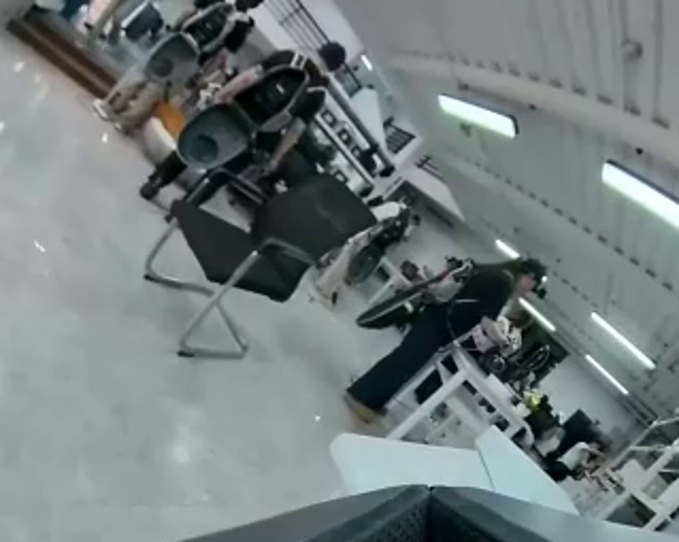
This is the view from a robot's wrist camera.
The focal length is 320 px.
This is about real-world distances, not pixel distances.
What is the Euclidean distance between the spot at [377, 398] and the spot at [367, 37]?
~4.91 m
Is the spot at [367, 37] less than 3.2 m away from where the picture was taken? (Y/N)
N
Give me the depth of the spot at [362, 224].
~1.59 m
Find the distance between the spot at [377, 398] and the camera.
~2.04 m
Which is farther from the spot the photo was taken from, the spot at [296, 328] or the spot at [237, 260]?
The spot at [296, 328]
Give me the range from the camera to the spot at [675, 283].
~2.26 m
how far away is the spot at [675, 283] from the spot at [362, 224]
~3.44 m
